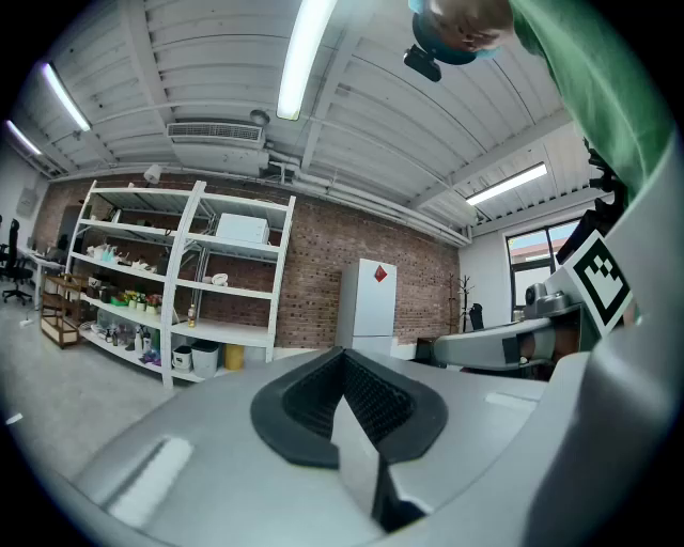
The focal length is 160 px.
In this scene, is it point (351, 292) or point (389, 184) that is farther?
point (389, 184)

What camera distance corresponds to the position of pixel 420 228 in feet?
9.222

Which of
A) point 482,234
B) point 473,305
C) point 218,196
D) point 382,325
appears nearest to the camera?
point 218,196

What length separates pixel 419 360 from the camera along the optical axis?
2337 mm

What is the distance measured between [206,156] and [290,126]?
1105 millimetres

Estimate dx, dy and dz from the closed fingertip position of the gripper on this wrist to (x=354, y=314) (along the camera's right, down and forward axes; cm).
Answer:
(14.4, 39.5, 153.2)

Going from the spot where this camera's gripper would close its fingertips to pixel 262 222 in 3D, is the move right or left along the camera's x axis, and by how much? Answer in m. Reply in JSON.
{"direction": "left", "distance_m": 0.722}

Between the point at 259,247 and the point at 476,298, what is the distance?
4.130 meters

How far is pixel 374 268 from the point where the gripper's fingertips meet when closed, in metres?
1.693

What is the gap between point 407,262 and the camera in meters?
2.732

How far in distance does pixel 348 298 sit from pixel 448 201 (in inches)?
96.63

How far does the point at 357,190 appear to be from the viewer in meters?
2.019

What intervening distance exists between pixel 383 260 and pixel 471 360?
252.7 centimetres

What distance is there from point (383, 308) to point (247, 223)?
1629 mm

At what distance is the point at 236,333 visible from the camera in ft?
4.257

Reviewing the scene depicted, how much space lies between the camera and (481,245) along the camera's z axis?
2.928 meters

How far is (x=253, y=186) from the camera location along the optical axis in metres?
1.964

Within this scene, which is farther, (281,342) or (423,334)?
(423,334)

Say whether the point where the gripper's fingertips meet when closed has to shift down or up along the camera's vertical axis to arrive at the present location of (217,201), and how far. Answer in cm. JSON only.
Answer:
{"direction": "up", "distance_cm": 74.2}

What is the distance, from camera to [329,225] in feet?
7.513

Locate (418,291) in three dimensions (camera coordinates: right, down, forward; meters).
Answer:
(1.433, 0.354, 2.751)

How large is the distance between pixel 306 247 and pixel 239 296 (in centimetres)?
105.0

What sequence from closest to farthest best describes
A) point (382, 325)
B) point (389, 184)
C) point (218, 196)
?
point (218, 196), point (382, 325), point (389, 184)

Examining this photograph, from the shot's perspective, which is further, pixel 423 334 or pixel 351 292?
pixel 423 334

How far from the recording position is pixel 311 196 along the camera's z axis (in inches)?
88.68

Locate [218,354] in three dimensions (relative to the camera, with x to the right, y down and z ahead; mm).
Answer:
(-1176, 803, 1248)

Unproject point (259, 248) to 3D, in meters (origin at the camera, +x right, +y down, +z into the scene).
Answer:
(-0.699, -0.204, 1.309)
